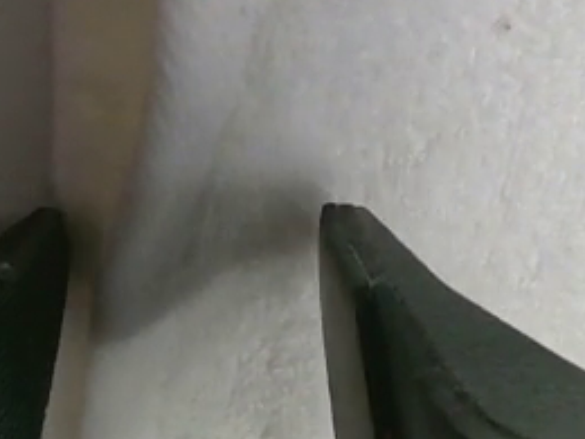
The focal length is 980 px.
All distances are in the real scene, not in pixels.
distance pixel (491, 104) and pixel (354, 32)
1 inch
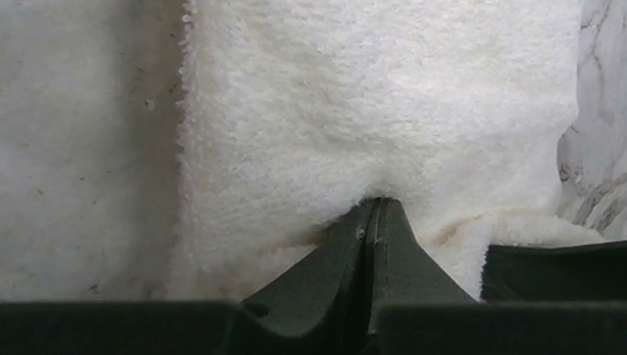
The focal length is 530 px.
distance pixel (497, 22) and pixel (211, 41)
3 inches
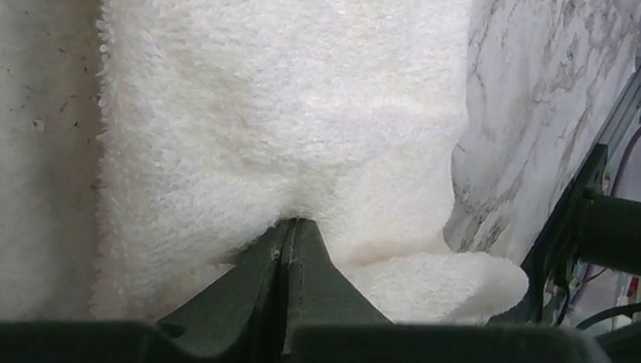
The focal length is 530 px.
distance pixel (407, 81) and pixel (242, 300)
4 inches
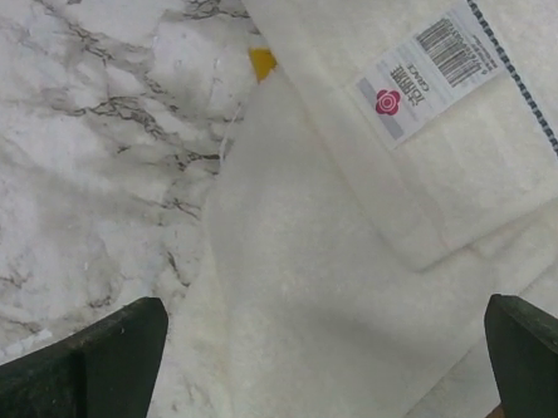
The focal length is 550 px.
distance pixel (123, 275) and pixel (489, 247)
8 inches
